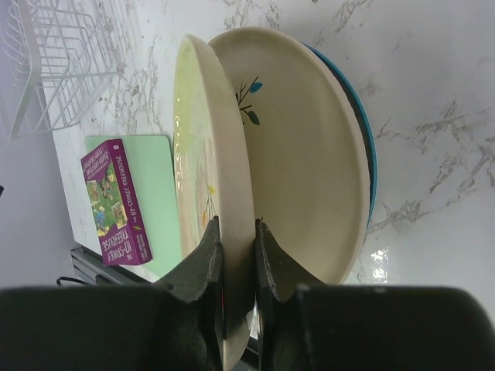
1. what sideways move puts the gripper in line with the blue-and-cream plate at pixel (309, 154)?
Right 41 mm.
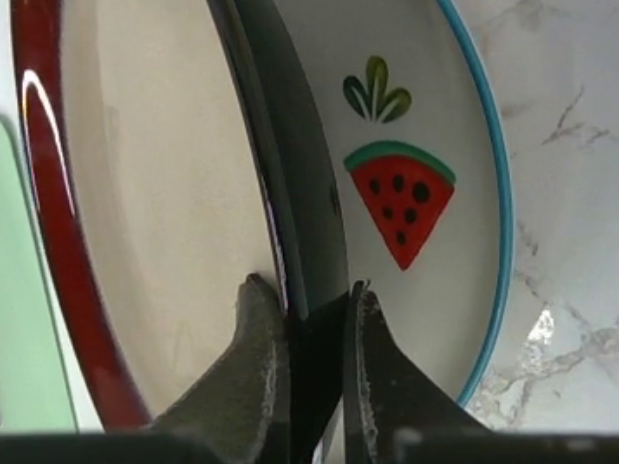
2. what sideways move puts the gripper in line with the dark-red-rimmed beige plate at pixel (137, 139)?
Left 58 mm.
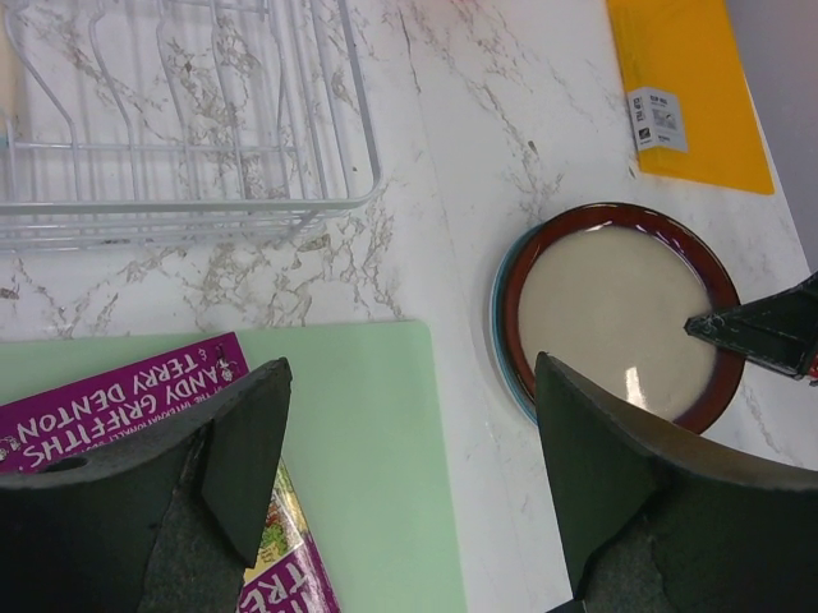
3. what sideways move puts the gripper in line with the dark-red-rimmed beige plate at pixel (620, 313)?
Right 171 mm.
